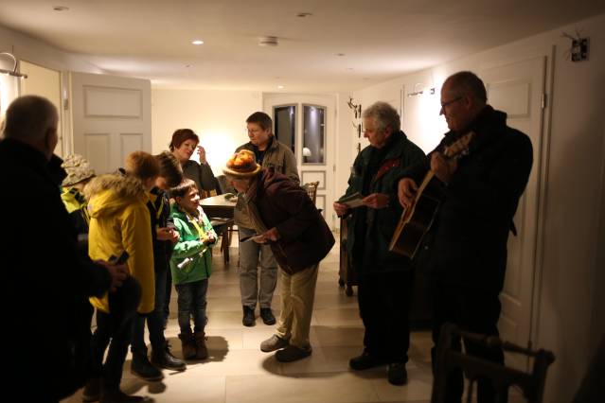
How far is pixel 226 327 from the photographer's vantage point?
3.92 metres

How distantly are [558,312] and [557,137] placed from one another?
97cm

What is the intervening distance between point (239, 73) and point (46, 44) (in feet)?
7.16

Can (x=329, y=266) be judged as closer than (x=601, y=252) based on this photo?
No

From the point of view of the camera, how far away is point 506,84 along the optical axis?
3525 mm

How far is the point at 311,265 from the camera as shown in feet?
10.2

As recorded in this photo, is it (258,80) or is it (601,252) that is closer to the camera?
(601,252)

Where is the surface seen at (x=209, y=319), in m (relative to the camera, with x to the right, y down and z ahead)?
(-0.71, 0.90, 4.10)

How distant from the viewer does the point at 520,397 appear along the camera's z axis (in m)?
2.95

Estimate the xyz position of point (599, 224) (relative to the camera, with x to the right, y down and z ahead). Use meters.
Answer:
(1.45, 0.11, 2.62)

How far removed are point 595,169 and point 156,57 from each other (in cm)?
358

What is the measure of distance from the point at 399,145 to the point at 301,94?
594cm

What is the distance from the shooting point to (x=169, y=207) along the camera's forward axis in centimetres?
307

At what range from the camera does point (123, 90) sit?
16.7 feet

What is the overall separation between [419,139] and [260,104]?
12.4 ft

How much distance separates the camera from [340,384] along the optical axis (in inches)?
119

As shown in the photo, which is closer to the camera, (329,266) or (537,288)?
(537,288)

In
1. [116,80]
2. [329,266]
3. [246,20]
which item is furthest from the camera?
[329,266]

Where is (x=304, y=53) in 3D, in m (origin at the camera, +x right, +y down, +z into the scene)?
(0.02, -1.21, 4.38)

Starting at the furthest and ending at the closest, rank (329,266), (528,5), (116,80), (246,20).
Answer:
(329,266), (116,80), (246,20), (528,5)

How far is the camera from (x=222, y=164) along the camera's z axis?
338 inches

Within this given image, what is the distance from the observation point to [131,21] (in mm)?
3195

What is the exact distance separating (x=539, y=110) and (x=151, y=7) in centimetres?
226
